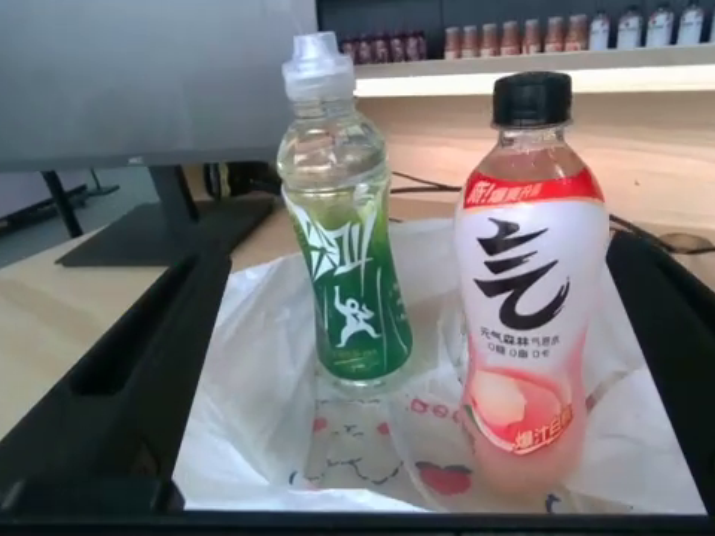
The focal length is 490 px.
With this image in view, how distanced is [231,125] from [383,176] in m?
0.33

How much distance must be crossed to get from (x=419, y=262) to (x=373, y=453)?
148 millimetres

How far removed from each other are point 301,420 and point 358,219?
0.468 feet

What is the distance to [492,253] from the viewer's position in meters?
0.19

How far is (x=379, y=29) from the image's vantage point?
210.9 centimetres

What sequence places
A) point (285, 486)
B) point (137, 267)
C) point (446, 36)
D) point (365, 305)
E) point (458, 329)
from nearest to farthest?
point (285, 486), point (365, 305), point (458, 329), point (137, 267), point (446, 36)

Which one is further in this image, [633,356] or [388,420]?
[388,420]

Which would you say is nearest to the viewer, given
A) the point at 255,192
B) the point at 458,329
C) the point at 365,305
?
the point at 365,305

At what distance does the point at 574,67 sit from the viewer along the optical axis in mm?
405

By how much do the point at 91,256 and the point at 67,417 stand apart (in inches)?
24.46

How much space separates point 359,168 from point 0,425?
0.34m

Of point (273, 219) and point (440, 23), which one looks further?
point (440, 23)

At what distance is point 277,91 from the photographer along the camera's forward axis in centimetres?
53.3

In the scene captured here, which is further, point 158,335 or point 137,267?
point 137,267

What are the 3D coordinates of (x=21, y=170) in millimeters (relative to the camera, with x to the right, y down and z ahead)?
(-428, -125, 649)

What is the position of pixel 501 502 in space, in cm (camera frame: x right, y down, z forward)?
(7.6, 12.4, 25.4)

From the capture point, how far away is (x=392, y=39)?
1.92m

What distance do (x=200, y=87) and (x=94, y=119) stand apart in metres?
0.15

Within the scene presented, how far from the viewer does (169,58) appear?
556mm

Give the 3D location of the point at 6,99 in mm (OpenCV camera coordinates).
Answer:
(-425, -206, 618)

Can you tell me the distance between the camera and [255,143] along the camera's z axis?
559 millimetres

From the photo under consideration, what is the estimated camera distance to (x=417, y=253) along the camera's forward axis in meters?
0.38

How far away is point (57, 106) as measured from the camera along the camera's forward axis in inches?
23.89
